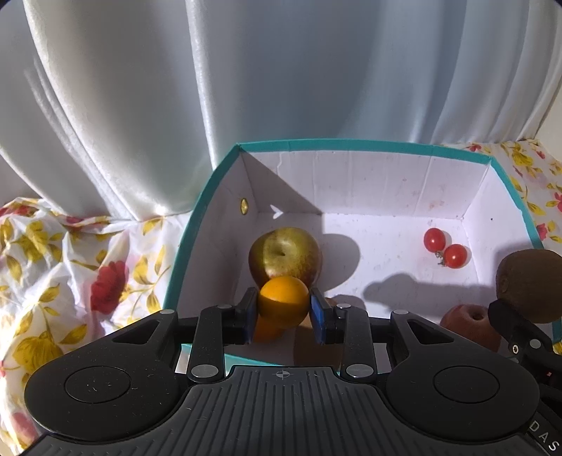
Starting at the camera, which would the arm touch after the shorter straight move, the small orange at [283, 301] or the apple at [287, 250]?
the small orange
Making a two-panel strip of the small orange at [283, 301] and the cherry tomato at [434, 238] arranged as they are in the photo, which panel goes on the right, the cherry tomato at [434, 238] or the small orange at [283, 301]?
the cherry tomato
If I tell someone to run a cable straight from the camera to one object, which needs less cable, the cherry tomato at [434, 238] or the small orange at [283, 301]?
the small orange
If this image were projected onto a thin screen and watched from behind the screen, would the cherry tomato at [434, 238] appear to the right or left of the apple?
left
